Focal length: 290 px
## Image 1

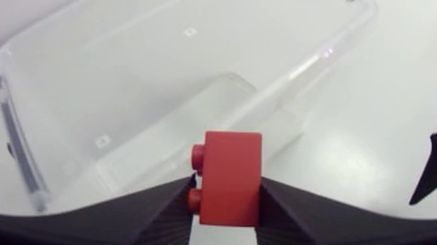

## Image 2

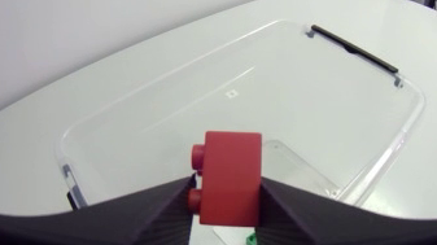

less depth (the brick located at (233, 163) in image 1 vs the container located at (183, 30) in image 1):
the brick
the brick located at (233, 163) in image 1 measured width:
2.2 cm
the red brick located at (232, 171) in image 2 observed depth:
10.1 cm
